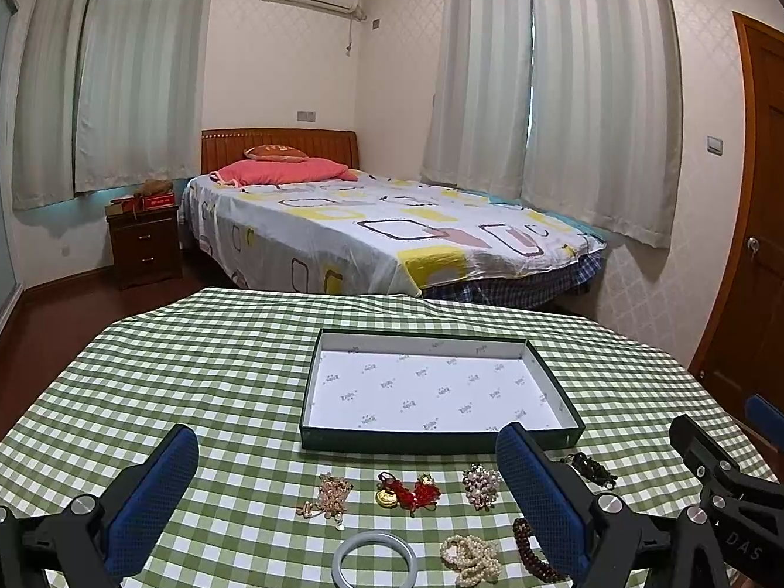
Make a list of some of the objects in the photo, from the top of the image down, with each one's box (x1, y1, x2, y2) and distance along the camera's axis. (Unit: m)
1. bed: [183, 129, 605, 308]; 0.920 m
2. red pillow: [211, 158, 357, 187]; 2.074 m
3. brown wooden nightstand: [107, 205, 182, 289]; 1.950 m
4. white rectangular box: [300, 330, 584, 454]; 0.456 m
5. dark brown bead bracelet: [512, 518, 568, 583]; 0.224 m

